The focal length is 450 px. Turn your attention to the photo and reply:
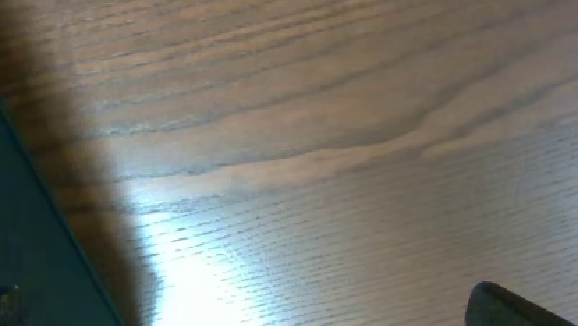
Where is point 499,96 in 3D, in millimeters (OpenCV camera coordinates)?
(112, -36, 253)

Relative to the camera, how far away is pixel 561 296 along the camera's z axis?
0.297 metres

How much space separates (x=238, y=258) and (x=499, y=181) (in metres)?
0.154

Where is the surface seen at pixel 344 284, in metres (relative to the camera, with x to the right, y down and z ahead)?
(0.032, 0.072, 0.274)

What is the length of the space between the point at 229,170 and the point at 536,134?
0.170 m

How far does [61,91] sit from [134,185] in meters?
0.062

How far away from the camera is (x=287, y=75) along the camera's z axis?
0.233 m

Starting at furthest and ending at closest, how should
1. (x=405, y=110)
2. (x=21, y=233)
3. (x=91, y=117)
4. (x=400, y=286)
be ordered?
(x=400, y=286) > (x=405, y=110) > (x=91, y=117) > (x=21, y=233)

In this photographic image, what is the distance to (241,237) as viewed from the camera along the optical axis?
25.6cm

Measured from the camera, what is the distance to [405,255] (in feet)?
0.899

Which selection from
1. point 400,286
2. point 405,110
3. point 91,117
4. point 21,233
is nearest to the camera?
point 21,233

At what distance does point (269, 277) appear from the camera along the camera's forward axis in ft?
0.871

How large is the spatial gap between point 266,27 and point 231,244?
0.120 m

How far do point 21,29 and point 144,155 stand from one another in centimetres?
8.6

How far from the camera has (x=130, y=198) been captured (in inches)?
9.44

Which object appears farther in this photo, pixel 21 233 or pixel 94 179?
pixel 94 179

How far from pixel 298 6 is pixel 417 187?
0.390ft

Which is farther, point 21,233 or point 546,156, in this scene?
point 546,156

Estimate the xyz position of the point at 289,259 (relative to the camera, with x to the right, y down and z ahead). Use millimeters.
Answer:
(-1, 56, 264)

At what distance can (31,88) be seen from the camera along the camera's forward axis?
0.216 m

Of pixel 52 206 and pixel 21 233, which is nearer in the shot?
pixel 21 233

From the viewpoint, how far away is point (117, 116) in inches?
8.91

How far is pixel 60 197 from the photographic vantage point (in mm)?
234
